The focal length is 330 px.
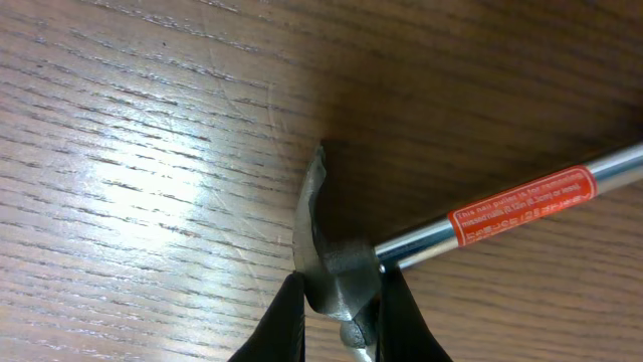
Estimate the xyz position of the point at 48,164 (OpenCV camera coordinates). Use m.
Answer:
(-0.072, -0.004, 0.086)

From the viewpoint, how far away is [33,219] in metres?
0.09

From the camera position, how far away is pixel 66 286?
0.338 ft

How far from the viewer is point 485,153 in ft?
0.29

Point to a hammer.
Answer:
(337, 266)

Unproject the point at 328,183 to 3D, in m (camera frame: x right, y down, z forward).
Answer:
(0.003, 0.001, 0.089)

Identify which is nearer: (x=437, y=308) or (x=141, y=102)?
(x=141, y=102)

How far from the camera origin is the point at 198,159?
0.285 ft

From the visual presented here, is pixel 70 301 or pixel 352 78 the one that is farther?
pixel 70 301

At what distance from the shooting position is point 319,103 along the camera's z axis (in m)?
0.08

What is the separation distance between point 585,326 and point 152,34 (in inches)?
6.40

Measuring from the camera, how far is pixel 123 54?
0.08 m

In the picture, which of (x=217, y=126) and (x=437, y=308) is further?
(x=437, y=308)

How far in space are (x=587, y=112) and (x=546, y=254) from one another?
4.5 centimetres

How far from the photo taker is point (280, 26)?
74 mm

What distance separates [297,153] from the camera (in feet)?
0.28

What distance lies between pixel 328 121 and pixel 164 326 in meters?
0.09

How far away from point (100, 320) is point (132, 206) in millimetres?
48
